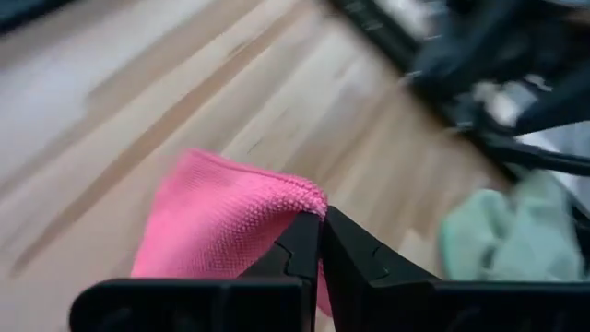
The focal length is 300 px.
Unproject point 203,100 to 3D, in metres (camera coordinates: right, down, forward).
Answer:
(-0.085, -0.063, 0.270)

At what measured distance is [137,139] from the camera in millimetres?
238

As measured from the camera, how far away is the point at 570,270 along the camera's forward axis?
39.4 centimetres

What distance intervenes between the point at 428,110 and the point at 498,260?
8.07 inches

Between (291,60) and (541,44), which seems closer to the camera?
(541,44)

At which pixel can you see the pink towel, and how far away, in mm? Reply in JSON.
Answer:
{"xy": [309, 199], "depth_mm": 102}

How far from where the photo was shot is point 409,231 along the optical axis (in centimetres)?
33.6

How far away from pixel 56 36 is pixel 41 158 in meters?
0.100

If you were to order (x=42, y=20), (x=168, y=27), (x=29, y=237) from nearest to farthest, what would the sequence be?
(x=29, y=237)
(x=42, y=20)
(x=168, y=27)

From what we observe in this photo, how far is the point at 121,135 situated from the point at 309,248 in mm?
220

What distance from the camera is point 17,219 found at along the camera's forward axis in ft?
0.633

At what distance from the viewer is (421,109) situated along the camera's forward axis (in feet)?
1.315

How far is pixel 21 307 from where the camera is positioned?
0.183m

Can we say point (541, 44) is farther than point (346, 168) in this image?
No

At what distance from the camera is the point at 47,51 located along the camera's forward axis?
0.741 ft

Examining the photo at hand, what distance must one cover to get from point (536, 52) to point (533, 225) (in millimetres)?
247

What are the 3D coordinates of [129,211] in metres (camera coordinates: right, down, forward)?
(-0.126, 0.032, 0.222)

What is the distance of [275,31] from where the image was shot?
0.328 m
